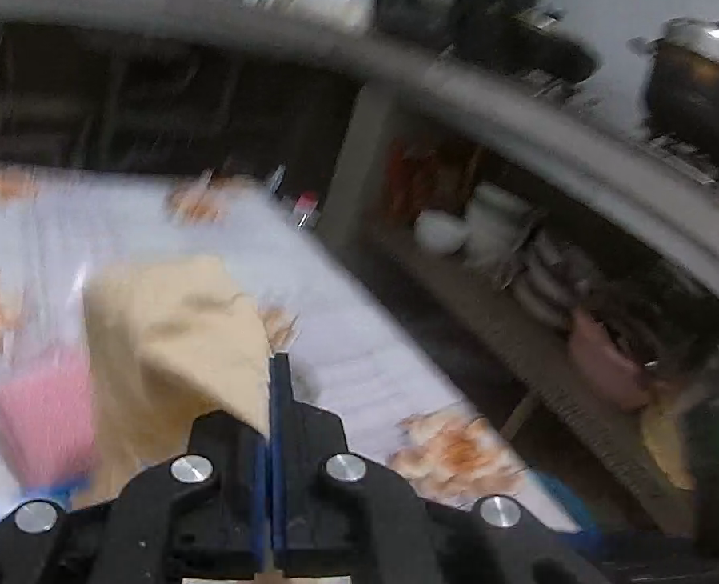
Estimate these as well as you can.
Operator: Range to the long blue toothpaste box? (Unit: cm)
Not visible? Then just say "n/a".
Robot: n/a
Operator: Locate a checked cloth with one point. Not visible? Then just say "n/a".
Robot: n/a
Operator: Camera-to-spot at pixel (285, 25) range? (Unit: cm)
Robot: Its depth is about 106.7 centimeters.
Operator: Which is nearer to us in this shot, the spot at pixel (349, 526) or the spot at pixel (518, 211)?
Robot: The spot at pixel (349, 526) is the nearer one.
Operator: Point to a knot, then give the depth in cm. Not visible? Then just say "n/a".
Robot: n/a
